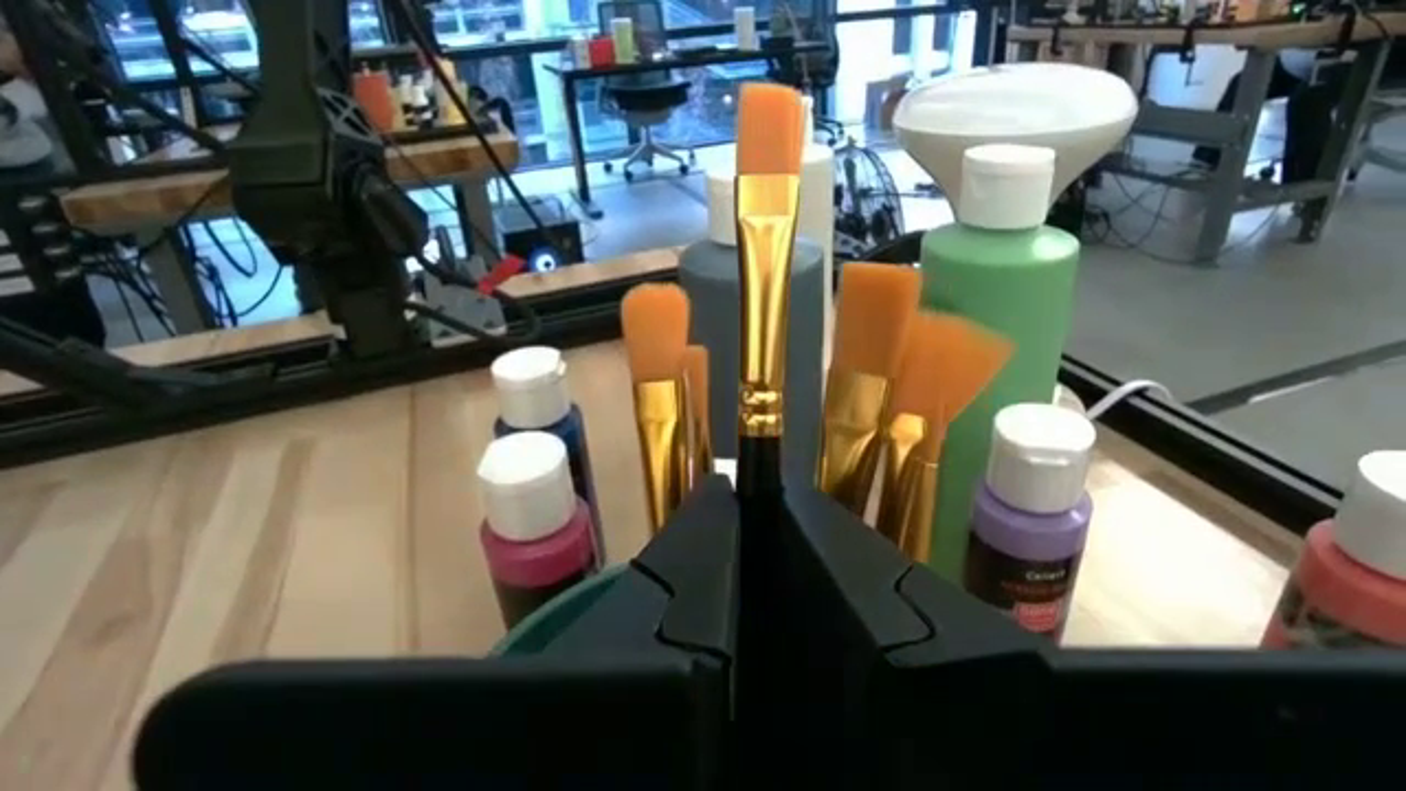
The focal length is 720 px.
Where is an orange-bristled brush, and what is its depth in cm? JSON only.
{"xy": [770, 102], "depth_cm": 9.5}
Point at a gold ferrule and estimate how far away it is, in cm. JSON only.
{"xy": [857, 392], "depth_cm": 11.3}
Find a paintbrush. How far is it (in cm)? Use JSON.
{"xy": [882, 286], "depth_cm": 11.2}
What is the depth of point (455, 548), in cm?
32.7
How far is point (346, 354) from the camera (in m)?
0.474
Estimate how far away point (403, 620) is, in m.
0.289
